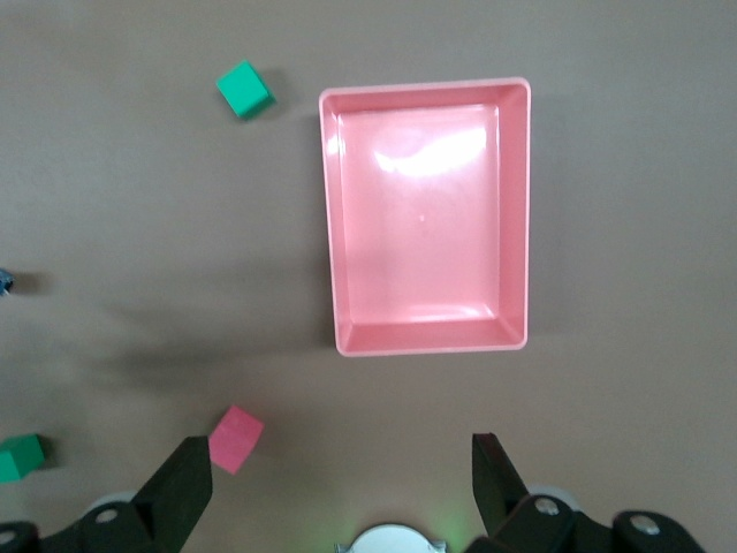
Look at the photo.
- relative depth point (221, 318) wrt the pink tray @ (334, 230): 10cm
- spatial distance the pink tray @ (334, 230) to point (574, 414): 46cm
- depth diff point (252, 531) - point (583, 136): 15cm
- estimated depth of point (574, 414): 68cm
- camera range to point (442, 296): 65cm
- line length point (442, 296) to point (252, 531): 51cm
- camera range to point (290, 498): 73cm
- point (85, 413) camera depth: 71cm
